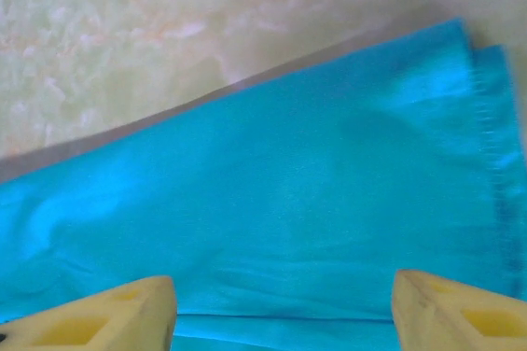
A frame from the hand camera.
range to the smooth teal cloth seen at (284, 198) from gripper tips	91 mm
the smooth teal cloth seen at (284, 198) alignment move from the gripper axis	right 2 mm, then down 27 mm
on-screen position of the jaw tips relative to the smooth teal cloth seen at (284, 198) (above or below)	below
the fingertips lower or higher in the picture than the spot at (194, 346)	higher
